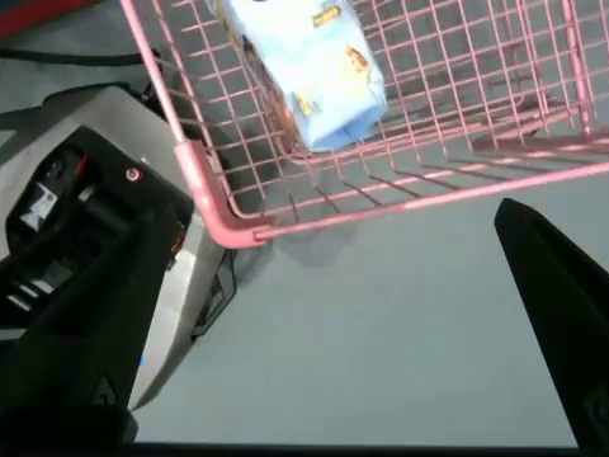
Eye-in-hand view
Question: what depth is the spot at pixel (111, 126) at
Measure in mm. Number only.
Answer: 747

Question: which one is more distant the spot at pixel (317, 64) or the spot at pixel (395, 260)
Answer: spot at pixel (395, 260)

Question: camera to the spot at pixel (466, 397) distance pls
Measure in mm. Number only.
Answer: 1067

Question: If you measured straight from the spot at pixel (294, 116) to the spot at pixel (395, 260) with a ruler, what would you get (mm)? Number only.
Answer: 744

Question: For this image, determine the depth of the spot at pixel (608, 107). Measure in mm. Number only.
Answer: 888

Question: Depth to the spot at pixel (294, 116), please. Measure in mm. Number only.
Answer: 280

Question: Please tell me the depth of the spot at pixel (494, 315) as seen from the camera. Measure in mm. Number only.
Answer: 991

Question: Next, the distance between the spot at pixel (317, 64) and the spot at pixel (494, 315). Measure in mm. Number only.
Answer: 904

